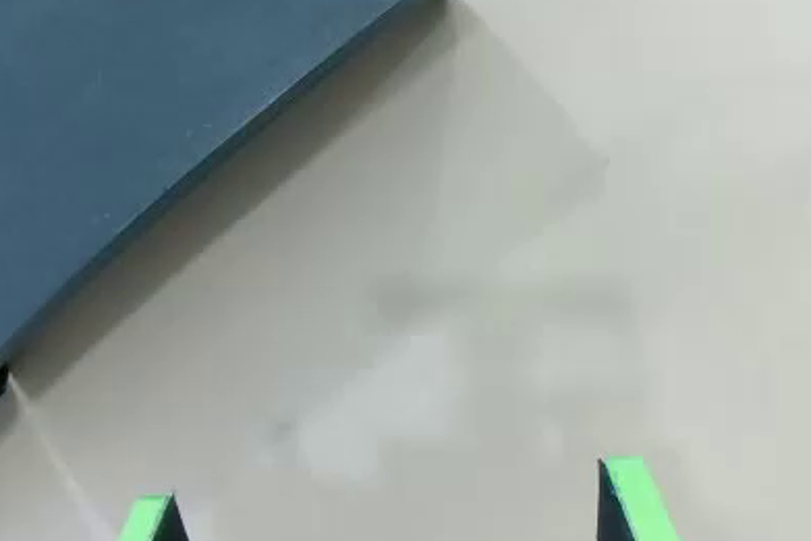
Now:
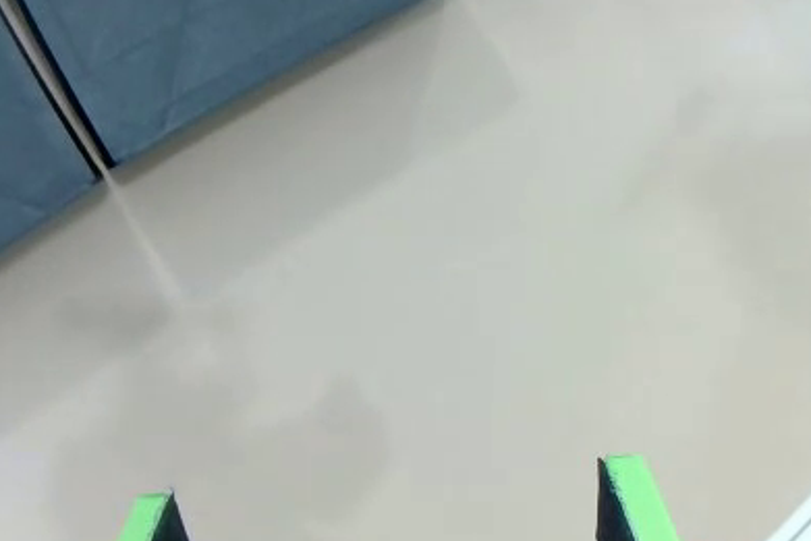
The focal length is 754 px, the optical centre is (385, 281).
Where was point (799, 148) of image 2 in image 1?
out of view
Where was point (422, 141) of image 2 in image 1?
[441, 279]
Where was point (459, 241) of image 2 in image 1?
[517, 439]
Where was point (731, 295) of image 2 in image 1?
out of view
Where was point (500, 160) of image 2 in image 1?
[582, 289]
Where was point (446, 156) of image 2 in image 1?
[486, 297]
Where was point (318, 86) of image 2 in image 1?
[268, 215]
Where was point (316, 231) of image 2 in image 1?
[285, 446]
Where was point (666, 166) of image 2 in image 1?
out of view
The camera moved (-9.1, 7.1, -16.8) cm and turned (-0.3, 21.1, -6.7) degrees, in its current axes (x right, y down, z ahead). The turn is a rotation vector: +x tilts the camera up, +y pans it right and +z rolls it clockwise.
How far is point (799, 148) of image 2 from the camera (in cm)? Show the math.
Same point in image 1: out of view, so can't triangulate
Estimated depth ≈ 46.7 cm
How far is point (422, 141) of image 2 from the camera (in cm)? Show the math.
Same point in image 1: (441, 279)
Lens distortion: small
Without the rotation = (441, 279) rotated by (0.3, -21.1, 6.7) degrees = (157, 265)
Shift in x = 157 - 422 = -265 px
Pixels from centre = 157 - 385 = -228 px
Depth = (focal length · move right - pixels from centre · move ahead) / shift = (754 · (-9.1) - (-228) · (-16.8)) / (-265) = (-6861.4 - 3830.4) / (-265) = -10691.8 / (-265) = 40.3 cm
